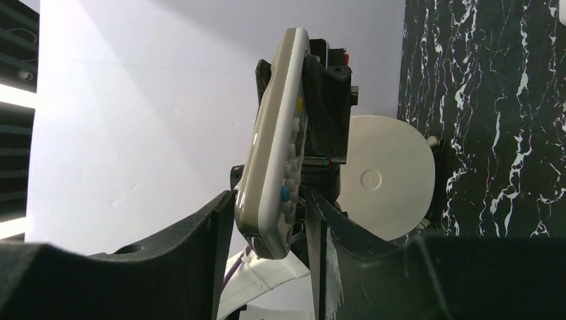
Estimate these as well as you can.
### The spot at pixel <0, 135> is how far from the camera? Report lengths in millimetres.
1783 mm

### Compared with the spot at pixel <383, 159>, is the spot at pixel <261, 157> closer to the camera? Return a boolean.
true

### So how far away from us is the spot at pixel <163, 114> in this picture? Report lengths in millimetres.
746 mm

